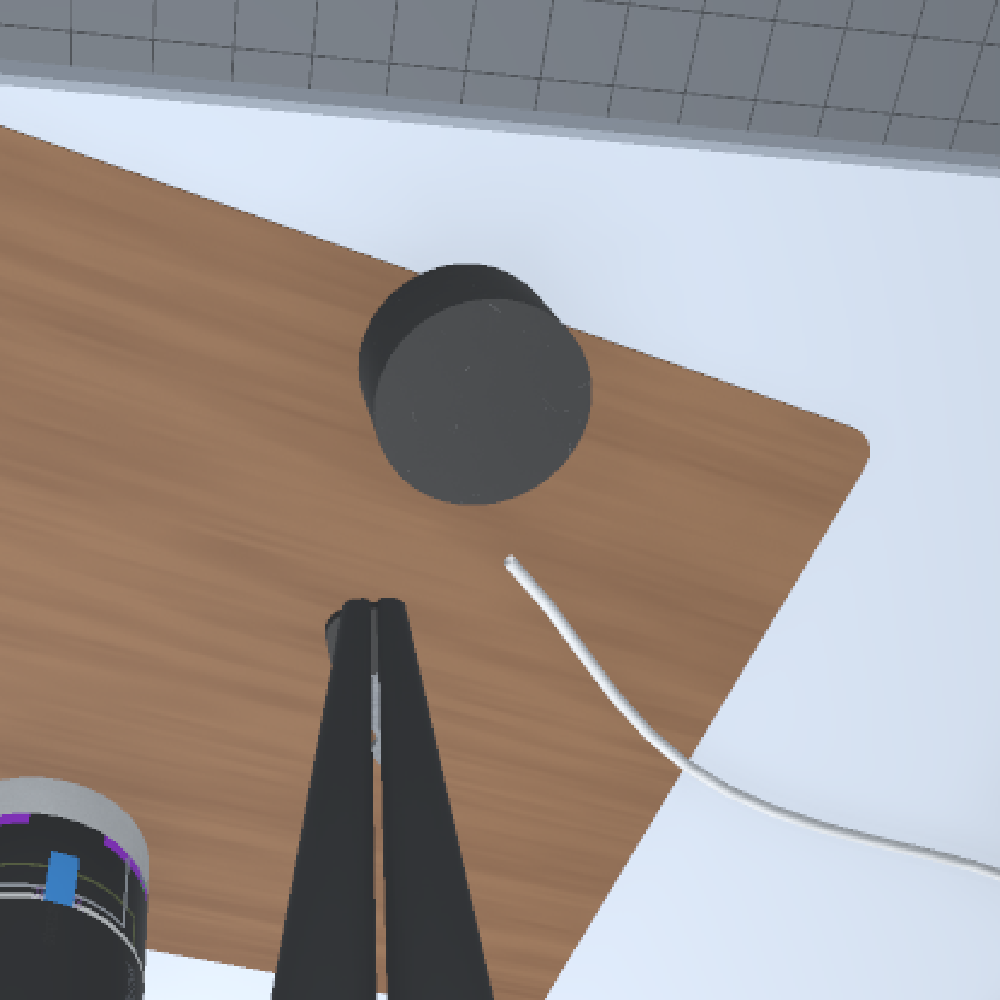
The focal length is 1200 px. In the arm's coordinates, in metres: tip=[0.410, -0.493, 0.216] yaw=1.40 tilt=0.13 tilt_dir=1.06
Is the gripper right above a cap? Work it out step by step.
Cap: at (473, 384)
Going straight down, the gripper lands at: (290, 286)
Gap right in the picture: about 0.037 m
Gap up in the picture: about -0.016 m
Picture right, in the arm's axes = (cos(yaw), sin(yaw)) = (cos(1.40), sin(1.40)) = (0.170, 0.985)
Picture up, in the arm's axes = (-sin(yaw), cos(yaw)) = (-0.985, 0.170)
Move = gap right * picture right + gap up * picture up = 0.037 * (0.170, 0.985) + (-0.016) * (-0.985, 0.170) = (0.022, 0.034) m
Goal = tip + move = (0.410, -0.493) + (0.022, 0.034) = (0.432, -0.459) m
Length of the move = sqrt(0.022^2 + 0.034^2) = 0.040 m
Lined up (within 0.02 m)? 0.040 >= 0.02, so no
